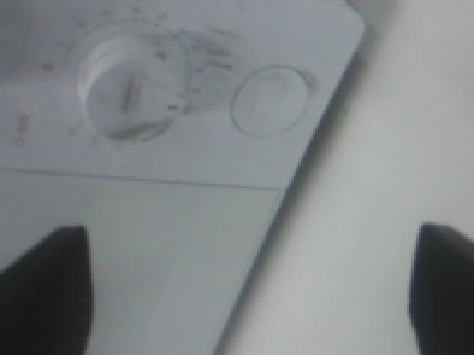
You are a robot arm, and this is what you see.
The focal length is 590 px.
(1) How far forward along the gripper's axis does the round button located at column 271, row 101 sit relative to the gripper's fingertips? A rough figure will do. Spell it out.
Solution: thirteen centimetres
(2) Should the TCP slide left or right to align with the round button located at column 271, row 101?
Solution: right
